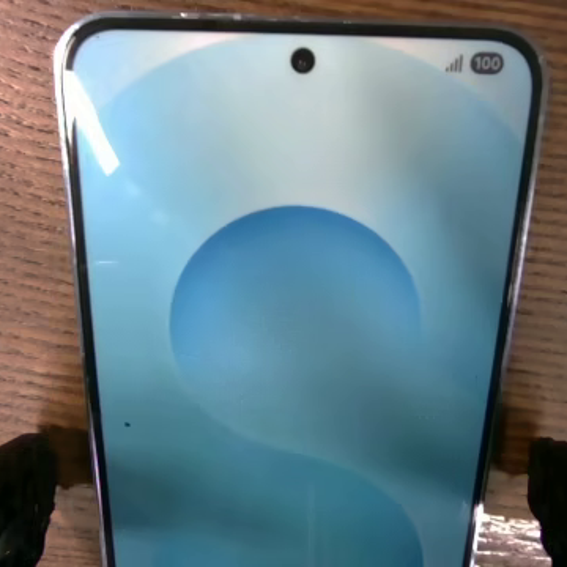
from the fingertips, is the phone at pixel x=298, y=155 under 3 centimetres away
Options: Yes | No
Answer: No
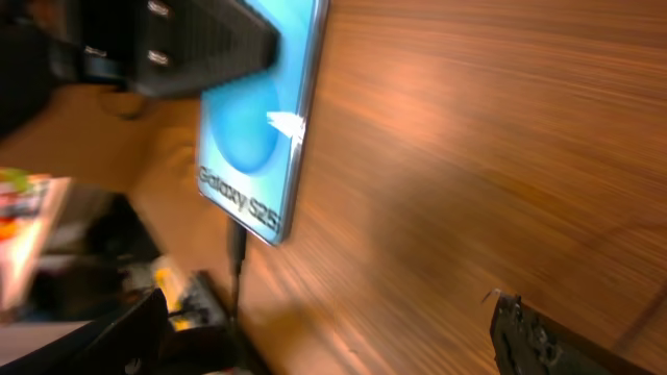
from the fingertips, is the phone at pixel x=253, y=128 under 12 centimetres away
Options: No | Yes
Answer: Yes
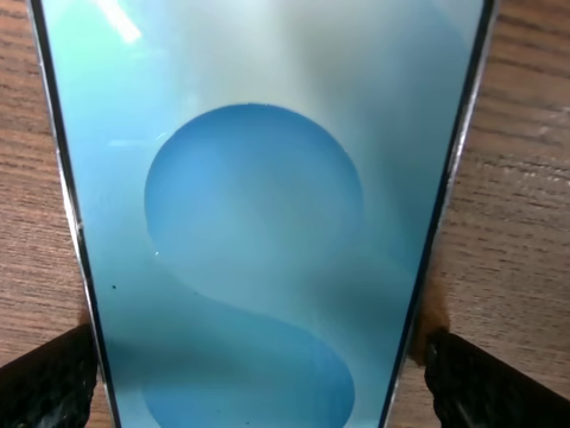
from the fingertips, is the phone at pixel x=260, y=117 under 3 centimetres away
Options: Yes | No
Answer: No
